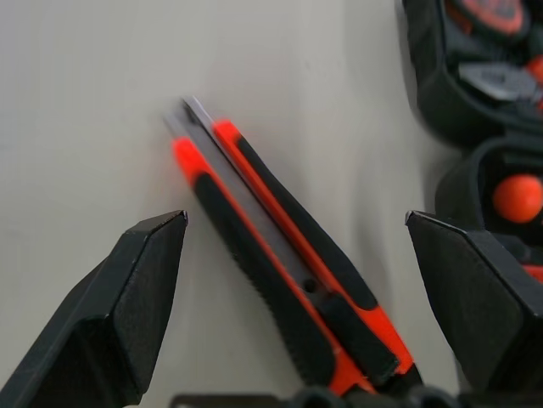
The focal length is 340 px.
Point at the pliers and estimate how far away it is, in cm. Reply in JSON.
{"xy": [345, 348], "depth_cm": 10.9}
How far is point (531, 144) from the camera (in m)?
0.161
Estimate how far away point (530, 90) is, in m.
0.184
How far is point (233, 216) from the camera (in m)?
0.128
